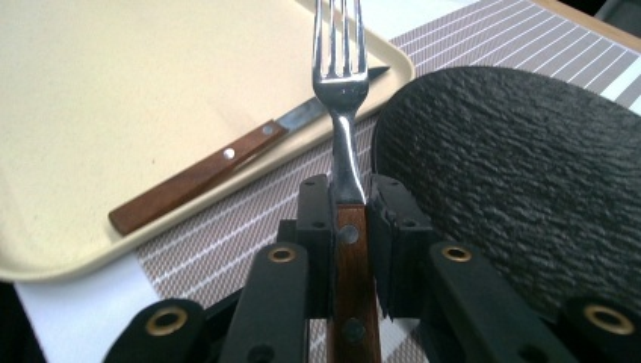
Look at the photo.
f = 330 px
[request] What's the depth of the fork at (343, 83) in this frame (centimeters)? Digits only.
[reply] 12.4
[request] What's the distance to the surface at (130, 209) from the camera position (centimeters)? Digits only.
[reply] 14.7
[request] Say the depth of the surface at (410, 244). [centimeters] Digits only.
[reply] 7.5
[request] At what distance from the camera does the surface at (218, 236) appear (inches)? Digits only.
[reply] 6.3
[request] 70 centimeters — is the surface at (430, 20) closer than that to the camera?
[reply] Yes.
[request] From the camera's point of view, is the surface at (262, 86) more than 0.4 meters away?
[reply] No.
